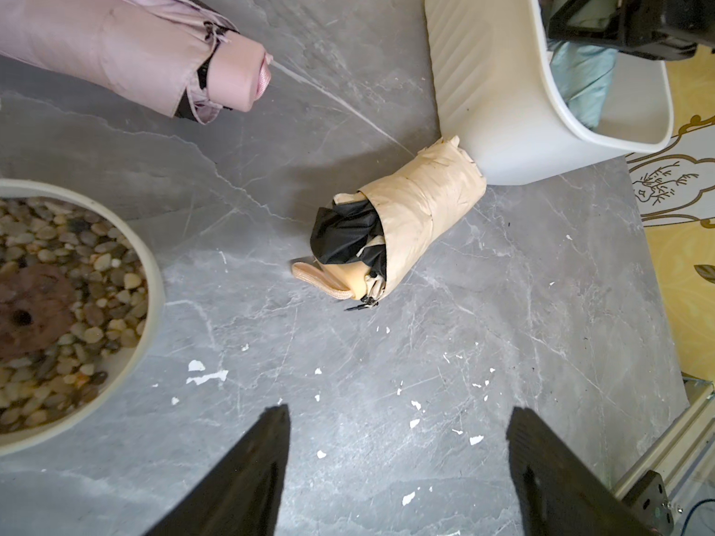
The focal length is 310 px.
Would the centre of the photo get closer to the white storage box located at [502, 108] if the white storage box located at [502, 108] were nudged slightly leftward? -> yes
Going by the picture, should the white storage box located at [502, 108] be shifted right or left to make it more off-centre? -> right
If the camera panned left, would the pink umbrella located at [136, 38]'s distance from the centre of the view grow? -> no
